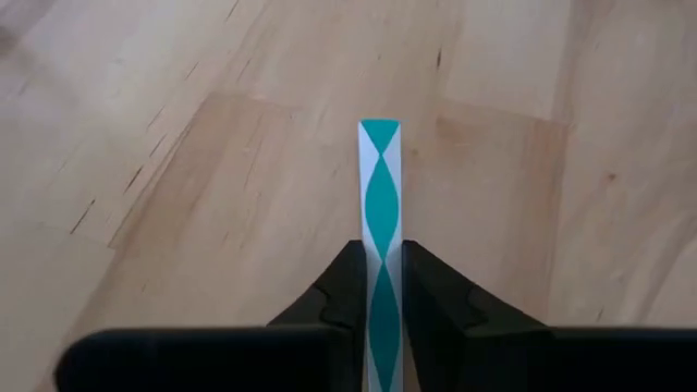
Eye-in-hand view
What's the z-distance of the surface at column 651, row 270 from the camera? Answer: 85 mm.
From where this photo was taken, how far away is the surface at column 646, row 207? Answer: 91 mm.
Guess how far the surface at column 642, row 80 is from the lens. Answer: 103 mm.
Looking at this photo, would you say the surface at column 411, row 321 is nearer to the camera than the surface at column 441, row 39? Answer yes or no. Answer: Yes.
